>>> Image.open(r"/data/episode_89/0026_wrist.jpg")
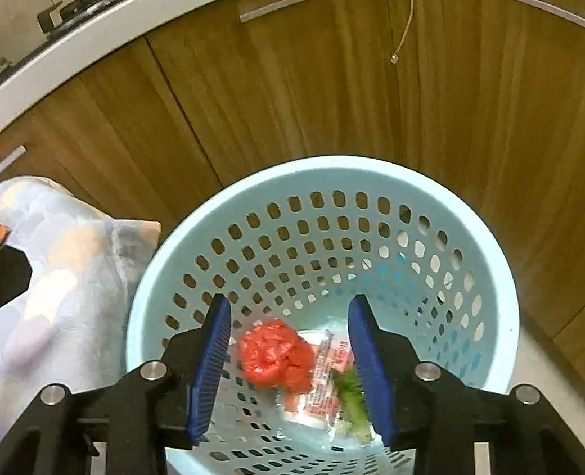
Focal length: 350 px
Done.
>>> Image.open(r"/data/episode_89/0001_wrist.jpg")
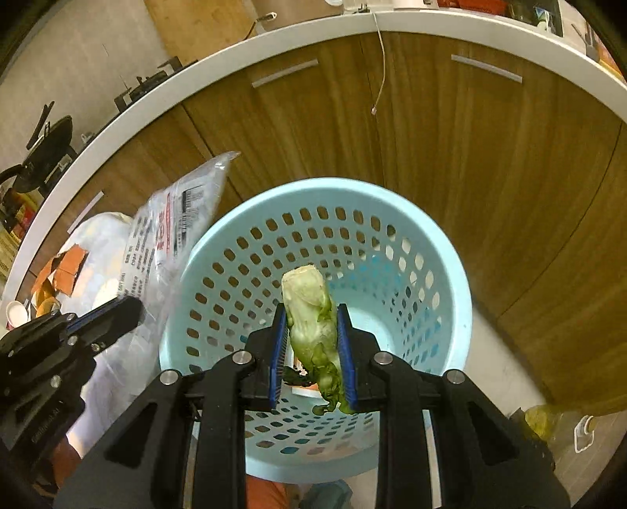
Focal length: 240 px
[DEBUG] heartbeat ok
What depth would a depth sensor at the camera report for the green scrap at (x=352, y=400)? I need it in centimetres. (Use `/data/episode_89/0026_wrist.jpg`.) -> ~35.1 cm
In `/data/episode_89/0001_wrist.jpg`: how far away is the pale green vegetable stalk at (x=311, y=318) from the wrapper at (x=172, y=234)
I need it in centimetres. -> ~9.5 cm
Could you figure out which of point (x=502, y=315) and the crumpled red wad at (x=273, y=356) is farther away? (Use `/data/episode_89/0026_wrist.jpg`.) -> the crumpled red wad at (x=273, y=356)
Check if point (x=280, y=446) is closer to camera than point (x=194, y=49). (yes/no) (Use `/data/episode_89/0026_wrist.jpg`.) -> yes
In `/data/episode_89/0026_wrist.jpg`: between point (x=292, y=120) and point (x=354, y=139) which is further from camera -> point (x=354, y=139)
